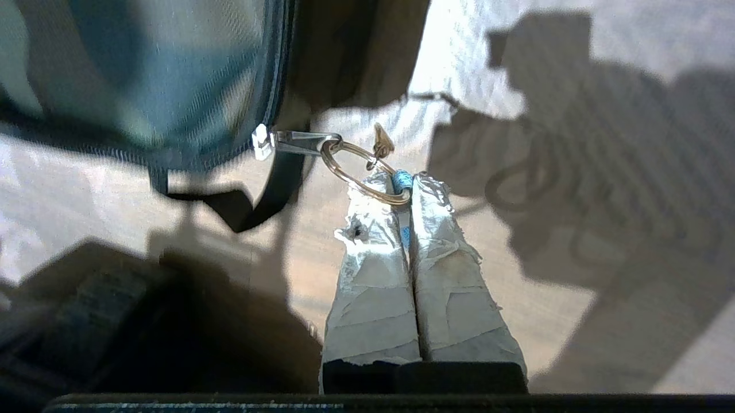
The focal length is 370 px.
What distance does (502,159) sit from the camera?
0.30m

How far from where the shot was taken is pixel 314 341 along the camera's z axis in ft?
1.41

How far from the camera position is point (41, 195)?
419 mm

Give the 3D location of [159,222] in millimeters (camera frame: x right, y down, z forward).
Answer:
(-228, 15, 400)

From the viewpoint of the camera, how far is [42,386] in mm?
274

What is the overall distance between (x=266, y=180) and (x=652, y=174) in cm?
32.0

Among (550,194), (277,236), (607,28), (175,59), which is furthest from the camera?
(277,236)

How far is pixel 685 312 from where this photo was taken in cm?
32.0

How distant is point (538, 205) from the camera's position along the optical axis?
30.7cm

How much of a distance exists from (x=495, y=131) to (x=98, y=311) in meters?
0.37

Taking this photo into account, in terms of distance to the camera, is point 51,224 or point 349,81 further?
point 51,224

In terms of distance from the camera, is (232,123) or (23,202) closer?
(232,123)

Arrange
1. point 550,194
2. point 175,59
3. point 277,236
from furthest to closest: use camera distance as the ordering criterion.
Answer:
point 277,236 > point 550,194 > point 175,59

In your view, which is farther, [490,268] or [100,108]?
[490,268]

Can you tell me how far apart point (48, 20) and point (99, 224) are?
34.7 cm

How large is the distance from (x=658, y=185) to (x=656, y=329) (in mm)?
143

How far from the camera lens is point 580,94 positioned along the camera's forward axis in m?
0.27

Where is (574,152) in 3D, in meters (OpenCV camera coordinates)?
(0.158, -0.043, 0.284)

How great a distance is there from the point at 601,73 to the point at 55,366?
467 mm

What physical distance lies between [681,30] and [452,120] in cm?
15.4

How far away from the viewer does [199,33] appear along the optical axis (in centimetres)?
13.7

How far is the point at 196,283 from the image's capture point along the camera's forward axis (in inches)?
16.71

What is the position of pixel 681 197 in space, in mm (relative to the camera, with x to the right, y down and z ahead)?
(239, -9, 281)
